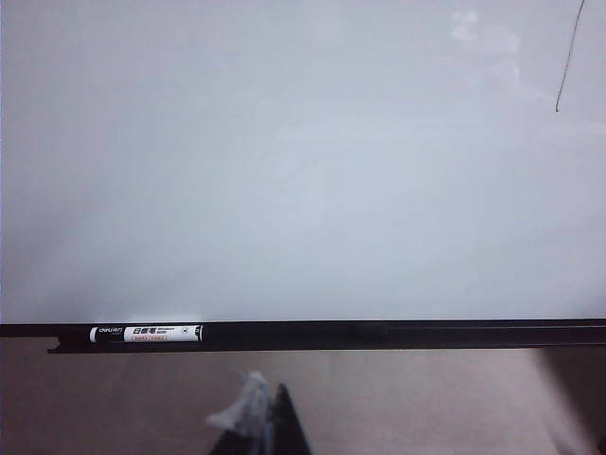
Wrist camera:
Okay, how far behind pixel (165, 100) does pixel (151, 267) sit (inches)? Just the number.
2.7

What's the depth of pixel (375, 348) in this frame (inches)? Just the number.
17.1

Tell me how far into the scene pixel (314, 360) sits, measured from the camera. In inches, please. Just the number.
16.7

